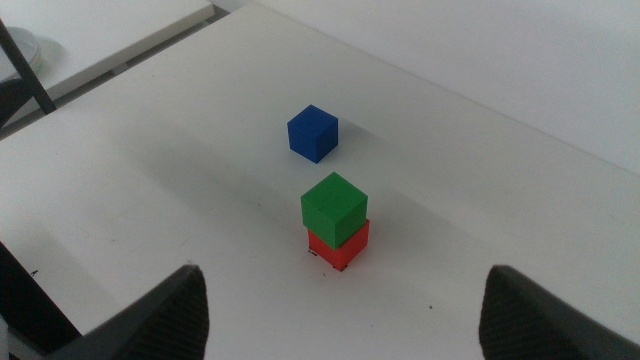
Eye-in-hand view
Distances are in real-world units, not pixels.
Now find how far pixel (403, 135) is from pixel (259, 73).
about 27.3 cm
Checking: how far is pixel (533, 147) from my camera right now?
about 61.9 cm
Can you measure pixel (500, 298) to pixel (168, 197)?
about 53.1 cm
